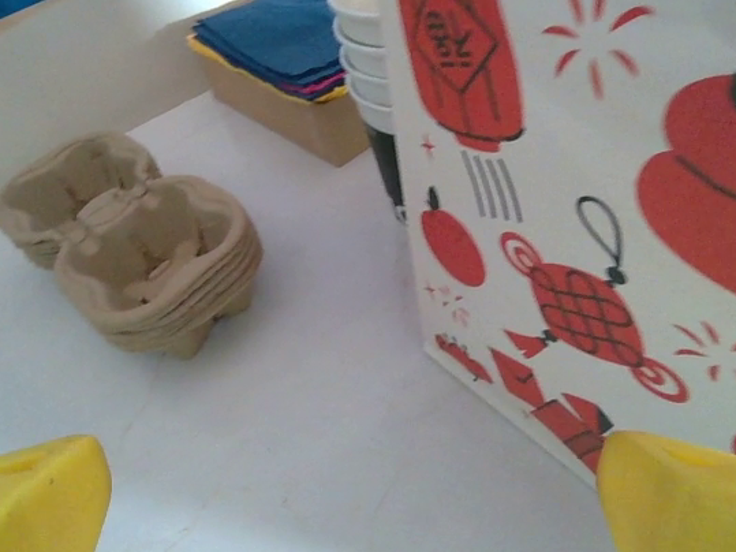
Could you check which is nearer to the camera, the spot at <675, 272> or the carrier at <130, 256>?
spot at <675, 272>
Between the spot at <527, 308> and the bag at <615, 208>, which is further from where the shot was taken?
spot at <527, 308>
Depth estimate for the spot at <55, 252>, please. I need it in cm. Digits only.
33.0
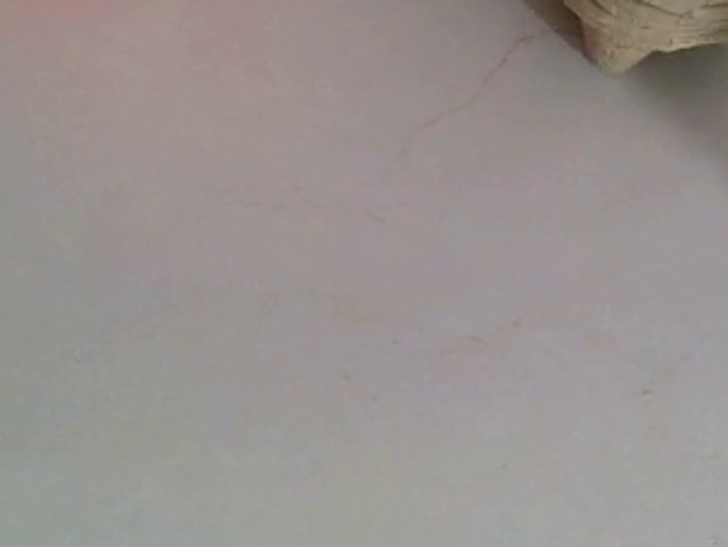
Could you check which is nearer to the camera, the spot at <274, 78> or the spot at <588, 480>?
spot at <588, 480>
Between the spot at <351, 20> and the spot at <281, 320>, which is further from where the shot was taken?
spot at <351, 20>
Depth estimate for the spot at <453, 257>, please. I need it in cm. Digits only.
28.5
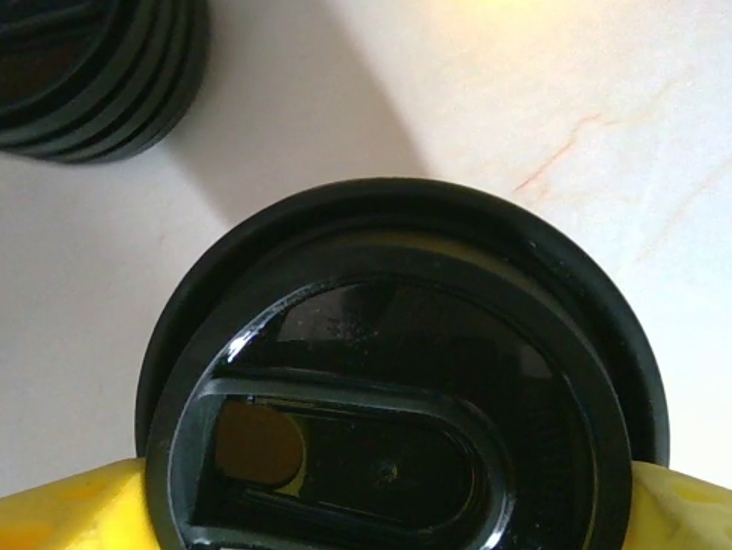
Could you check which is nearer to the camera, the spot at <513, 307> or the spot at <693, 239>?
spot at <513, 307>
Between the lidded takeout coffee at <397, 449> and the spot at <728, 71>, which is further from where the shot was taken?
spot at <728, 71>
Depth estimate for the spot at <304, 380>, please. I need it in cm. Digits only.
8.8
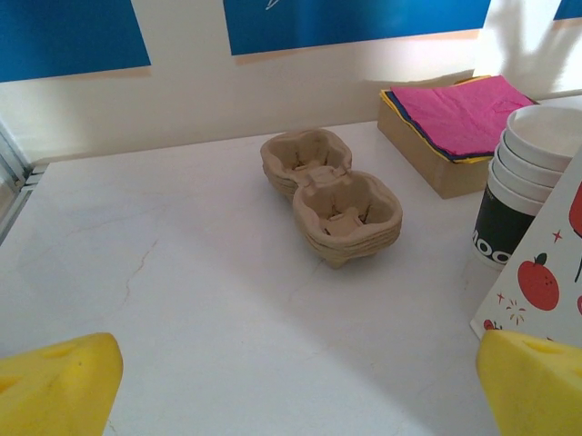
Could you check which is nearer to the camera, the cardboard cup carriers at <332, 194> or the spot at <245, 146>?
cardboard cup carriers at <332, 194>
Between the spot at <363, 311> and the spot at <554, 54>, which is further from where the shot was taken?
spot at <554, 54>
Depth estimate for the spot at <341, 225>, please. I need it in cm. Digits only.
41.3
